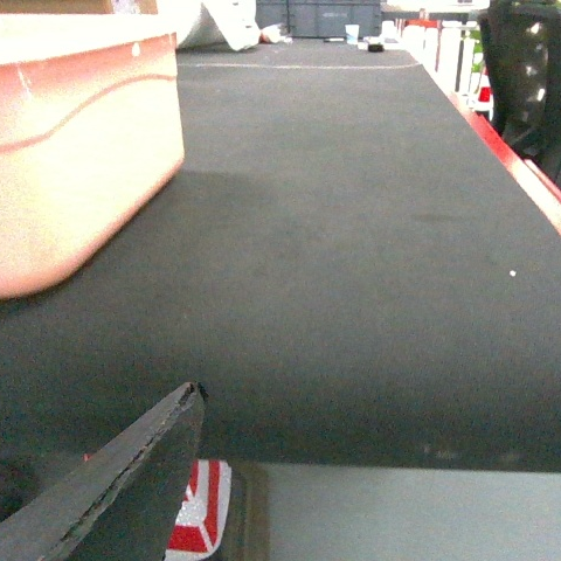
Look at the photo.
Query: What's the left/right, up/down, in/out move that gets the jaws onto the box at (74, 140), in metres?
Result: 0.181 meters to the left, then 0.007 meters up, then 0.213 meters forward.
